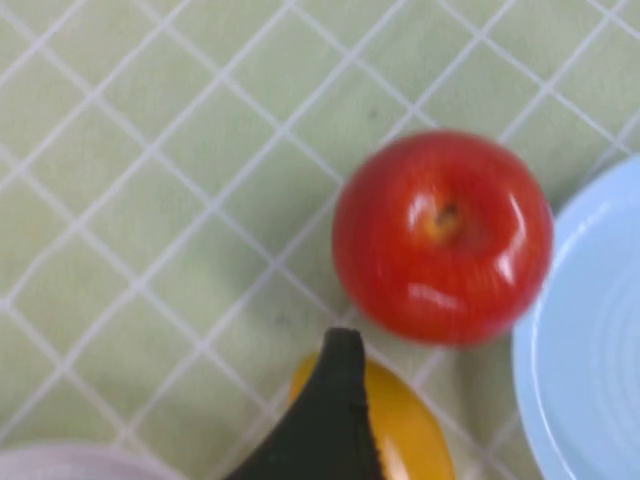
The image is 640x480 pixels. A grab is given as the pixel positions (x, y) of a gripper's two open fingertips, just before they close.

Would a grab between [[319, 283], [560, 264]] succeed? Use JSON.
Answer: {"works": true}

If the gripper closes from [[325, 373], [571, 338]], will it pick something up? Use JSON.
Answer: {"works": false, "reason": "slips"}

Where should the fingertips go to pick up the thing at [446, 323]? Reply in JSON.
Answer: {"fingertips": [[336, 179], [540, 310]]}

